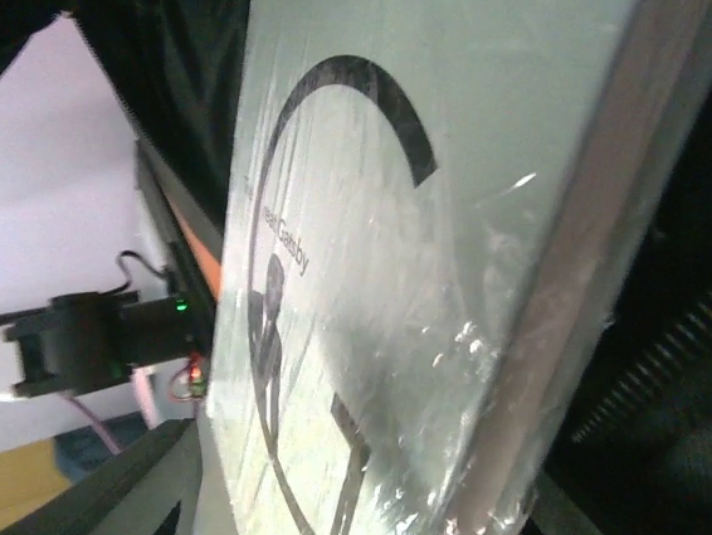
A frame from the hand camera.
How far does the camera sit from pixel (478, 525)?
=> 6.9 centimetres
Please tell me the depth of the book at (442, 159) as seen from the camera.
=> 7.3 centimetres
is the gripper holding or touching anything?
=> no gripper fingers are clearly visible, so i can't tell if it's holding or touching anything.
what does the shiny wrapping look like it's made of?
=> clear plastic film
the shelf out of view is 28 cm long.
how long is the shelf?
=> the shelf is 28 cm long.
Find the distance between pixel (435, 202) and the camera.
=> 7.4 centimetres
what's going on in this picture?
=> a pale copy of the great gatsby in shiny clear wrap sits close to the camera against black fabric, with a black device with a small green light off to the left.
Could you work out the distance between the book at (442, 159) and pixel (25, 455)?
=> 365.7 centimetres
